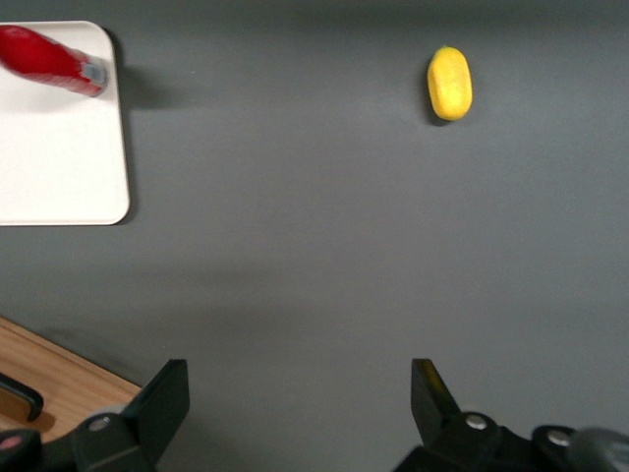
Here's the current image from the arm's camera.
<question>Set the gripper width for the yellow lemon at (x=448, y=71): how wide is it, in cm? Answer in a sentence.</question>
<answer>Measured across, the yellow lemon at (x=448, y=71) comes to 4.8 cm.</answer>
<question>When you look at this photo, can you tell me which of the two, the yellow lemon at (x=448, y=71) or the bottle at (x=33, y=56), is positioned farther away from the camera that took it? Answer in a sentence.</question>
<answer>Of the yellow lemon at (x=448, y=71) and the bottle at (x=33, y=56), the more remote from the camera is the yellow lemon.</answer>
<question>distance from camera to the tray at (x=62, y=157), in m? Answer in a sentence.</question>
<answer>Along the camera's viewing axis, the tray at (x=62, y=157) is 0.524 m out.</answer>
